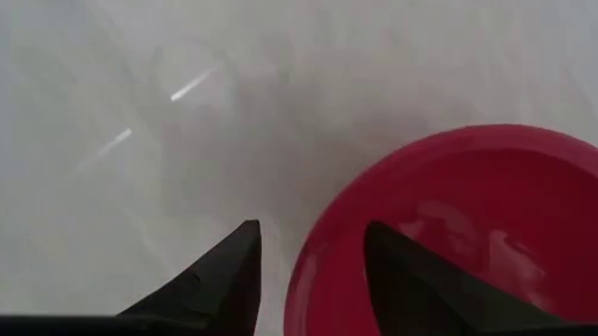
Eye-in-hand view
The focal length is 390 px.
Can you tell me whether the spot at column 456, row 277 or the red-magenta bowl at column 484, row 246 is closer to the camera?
the spot at column 456, row 277
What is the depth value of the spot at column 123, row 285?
6.6 inches
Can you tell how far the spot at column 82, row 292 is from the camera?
6.6 inches
